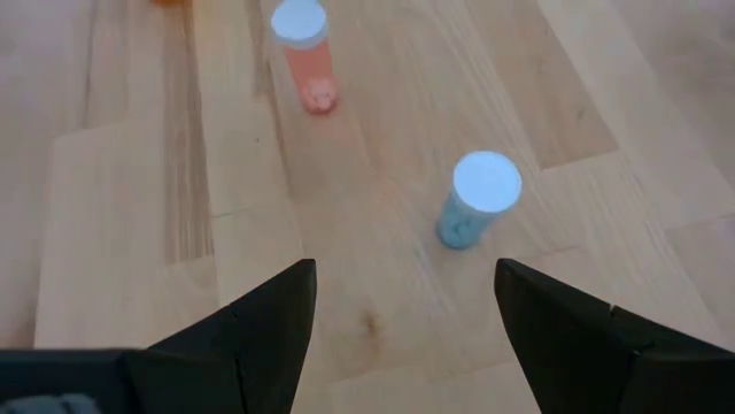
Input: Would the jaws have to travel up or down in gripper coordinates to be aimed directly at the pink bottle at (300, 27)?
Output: up
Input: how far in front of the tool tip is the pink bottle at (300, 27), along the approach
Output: 9.6 centimetres
